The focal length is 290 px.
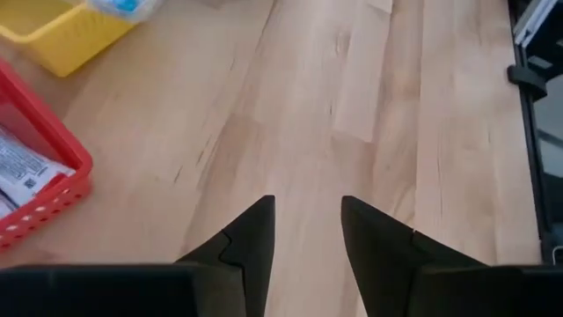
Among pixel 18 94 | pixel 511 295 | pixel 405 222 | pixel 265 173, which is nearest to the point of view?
pixel 511 295

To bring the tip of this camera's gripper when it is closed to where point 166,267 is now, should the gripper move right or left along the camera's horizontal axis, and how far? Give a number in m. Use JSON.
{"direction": "left", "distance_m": 0.025}

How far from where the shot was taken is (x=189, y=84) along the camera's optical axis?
24.1cm

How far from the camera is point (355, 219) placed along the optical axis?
3.46 inches

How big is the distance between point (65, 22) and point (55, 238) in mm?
134

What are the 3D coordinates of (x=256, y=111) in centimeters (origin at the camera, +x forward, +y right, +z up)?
(25.0, -2.4, 4.4)

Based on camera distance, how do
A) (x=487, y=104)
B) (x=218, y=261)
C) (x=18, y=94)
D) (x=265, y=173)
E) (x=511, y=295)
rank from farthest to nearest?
1. (x=487, y=104)
2. (x=265, y=173)
3. (x=18, y=94)
4. (x=218, y=261)
5. (x=511, y=295)

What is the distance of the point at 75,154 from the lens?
0.482 ft

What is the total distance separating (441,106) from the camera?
317mm

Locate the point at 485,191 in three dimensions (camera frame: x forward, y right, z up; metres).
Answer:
(0.291, 0.207, -0.031)

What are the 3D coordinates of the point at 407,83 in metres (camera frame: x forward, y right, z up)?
(0.314, 0.137, 0.086)

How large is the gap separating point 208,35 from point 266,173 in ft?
0.468

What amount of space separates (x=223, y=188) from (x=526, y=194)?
32.3 cm

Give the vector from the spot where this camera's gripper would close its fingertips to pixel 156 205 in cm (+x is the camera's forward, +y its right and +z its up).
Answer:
(9.2, -10.1, -1.3)

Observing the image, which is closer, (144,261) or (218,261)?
(218,261)

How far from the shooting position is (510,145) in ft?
1.070

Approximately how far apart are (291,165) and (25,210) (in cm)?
16.9

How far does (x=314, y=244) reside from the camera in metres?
0.223

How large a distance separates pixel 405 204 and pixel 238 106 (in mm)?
174

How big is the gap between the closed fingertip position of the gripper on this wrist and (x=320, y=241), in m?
0.126

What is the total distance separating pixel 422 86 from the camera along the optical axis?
1.047 feet

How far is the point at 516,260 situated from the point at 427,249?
294 millimetres

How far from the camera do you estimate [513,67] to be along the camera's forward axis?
0.369m

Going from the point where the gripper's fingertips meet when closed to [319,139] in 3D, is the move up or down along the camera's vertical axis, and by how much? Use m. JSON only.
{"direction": "up", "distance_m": 0.039}

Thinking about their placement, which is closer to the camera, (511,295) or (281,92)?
(511,295)

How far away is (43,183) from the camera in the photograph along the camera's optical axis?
0.576ft

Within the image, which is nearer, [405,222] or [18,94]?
[18,94]
